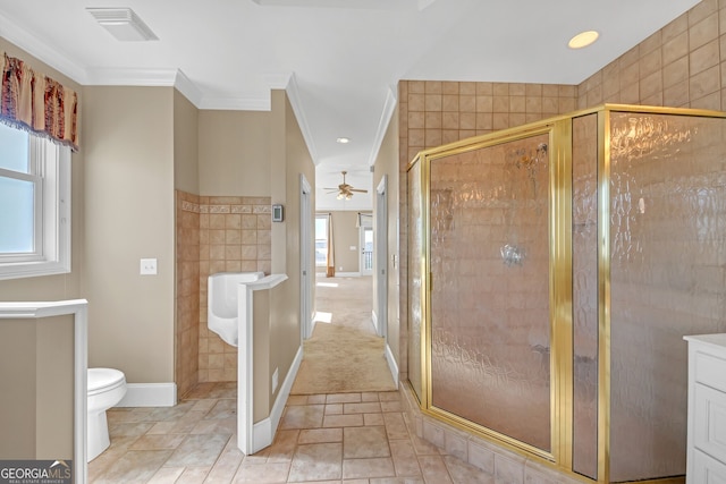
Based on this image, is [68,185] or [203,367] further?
[203,367]

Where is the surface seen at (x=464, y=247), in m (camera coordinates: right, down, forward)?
(0.63, 0.04, 1.93)

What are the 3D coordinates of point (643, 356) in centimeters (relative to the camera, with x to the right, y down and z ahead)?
(130, 53, 144)

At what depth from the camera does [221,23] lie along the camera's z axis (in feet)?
5.82

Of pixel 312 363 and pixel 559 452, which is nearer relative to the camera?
pixel 559 452

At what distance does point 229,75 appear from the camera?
234 cm

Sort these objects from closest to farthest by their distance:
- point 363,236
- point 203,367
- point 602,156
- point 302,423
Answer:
point 602,156
point 302,423
point 203,367
point 363,236

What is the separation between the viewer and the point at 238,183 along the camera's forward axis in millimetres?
2719

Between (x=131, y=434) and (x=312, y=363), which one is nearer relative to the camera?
(x=131, y=434)

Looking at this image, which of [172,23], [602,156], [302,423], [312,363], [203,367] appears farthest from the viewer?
[312,363]

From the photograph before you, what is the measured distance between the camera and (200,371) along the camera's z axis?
270 cm

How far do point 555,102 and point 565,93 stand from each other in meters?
0.11

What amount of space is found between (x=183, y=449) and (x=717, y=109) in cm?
341

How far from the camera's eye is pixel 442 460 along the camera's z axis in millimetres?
1768

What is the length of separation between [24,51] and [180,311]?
187 centimetres

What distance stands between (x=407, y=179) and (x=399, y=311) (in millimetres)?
1044

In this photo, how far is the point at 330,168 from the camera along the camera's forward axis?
5.42 meters

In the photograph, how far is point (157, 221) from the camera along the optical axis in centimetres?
232

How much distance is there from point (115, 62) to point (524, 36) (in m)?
2.75

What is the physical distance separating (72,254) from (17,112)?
0.95 m

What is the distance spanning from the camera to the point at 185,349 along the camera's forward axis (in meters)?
2.48

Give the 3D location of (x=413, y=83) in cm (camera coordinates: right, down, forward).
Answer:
(39, -122, 238)

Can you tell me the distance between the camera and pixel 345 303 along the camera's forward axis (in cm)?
620
